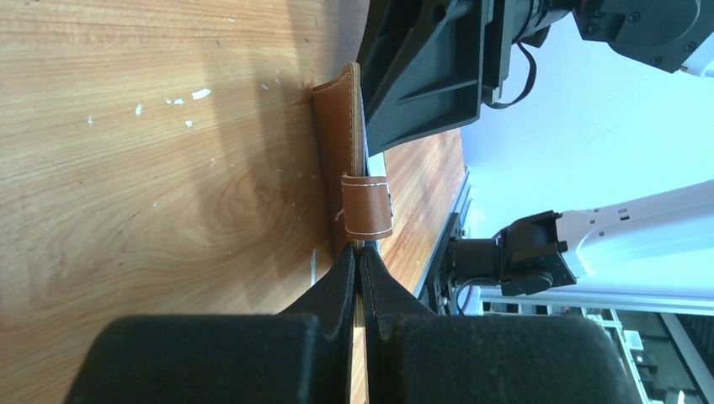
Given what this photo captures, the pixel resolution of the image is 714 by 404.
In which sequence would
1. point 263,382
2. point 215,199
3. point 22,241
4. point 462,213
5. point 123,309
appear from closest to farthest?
point 263,382 < point 22,241 < point 123,309 < point 215,199 < point 462,213

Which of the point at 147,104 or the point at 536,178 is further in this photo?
the point at 536,178

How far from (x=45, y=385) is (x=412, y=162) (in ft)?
1.079

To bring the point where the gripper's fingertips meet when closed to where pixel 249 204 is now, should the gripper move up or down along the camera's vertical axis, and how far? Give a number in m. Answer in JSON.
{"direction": "up", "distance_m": 0.019}

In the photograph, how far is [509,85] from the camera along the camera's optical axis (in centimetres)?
65.8

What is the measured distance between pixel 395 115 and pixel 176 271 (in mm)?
133

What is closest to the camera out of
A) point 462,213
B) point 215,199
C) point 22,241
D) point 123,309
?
point 22,241

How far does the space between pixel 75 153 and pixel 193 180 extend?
0.037m

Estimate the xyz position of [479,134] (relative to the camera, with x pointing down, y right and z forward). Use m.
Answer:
(-0.142, 0.230, 0.719)

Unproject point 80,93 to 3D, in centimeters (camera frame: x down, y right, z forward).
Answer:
(-3.0, -7.5, 9.5)

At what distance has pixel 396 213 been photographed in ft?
1.050

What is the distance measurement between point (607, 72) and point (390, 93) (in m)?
0.595

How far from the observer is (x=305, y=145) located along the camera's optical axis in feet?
0.632

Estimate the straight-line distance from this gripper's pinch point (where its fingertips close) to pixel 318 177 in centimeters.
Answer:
7.0

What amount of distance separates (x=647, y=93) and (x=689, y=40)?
468mm

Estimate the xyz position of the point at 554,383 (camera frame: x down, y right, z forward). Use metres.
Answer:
(0.015, 0.016, 0.030)

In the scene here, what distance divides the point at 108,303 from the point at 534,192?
75.7 centimetres

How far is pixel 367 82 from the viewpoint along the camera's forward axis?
203 millimetres

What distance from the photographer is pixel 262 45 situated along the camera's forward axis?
0.536 feet

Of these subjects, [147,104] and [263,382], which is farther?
[147,104]

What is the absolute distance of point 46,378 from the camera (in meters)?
0.086

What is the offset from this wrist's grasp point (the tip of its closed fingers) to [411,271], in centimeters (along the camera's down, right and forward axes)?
(4.6, 4.8, 20.8)

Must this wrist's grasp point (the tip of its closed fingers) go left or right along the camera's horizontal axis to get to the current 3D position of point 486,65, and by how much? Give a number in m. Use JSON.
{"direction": "right", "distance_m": 0.073}

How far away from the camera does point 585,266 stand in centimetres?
39.1

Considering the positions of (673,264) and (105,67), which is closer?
(105,67)

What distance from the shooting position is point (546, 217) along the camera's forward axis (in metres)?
0.434

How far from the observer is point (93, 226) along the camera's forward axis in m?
0.096
